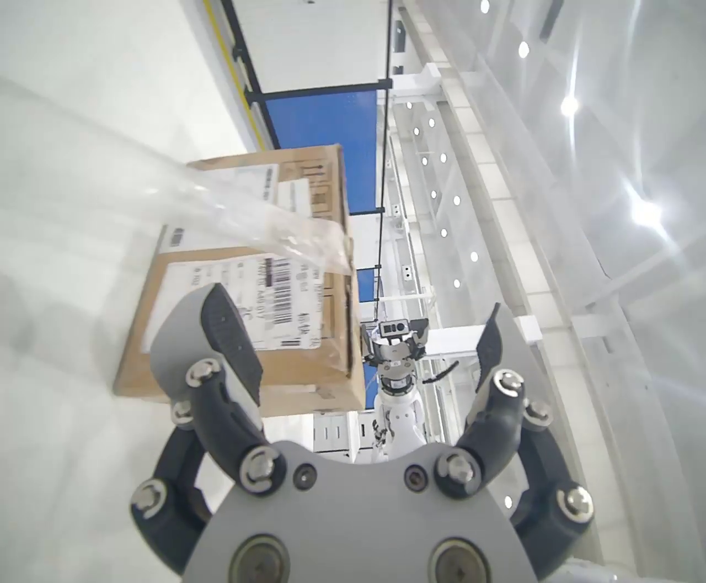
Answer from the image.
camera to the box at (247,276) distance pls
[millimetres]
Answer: 202 millimetres.
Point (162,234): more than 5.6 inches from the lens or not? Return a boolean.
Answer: True
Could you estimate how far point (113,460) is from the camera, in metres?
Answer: 0.162 metres.
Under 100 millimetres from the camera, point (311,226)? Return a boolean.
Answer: False
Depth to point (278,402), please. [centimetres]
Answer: 21.5 centimetres.
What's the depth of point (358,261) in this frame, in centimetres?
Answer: 420.5 centimetres.
